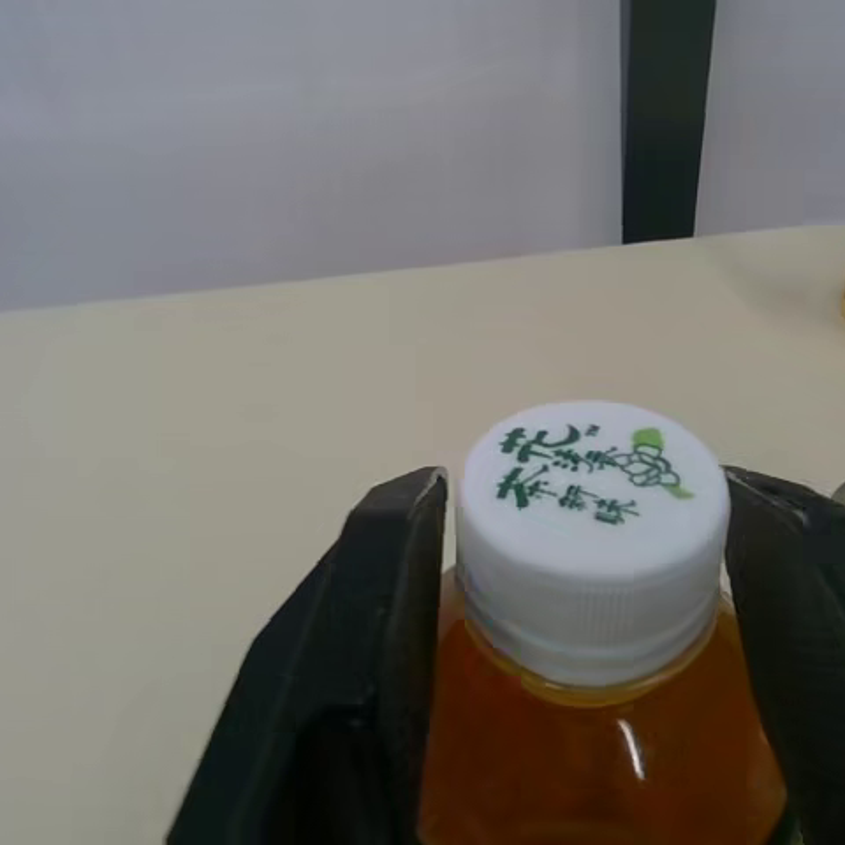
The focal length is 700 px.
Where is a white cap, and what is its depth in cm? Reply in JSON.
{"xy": [594, 502], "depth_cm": 8.1}
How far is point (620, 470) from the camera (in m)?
0.086
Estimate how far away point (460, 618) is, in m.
0.089
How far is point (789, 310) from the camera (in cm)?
41.5
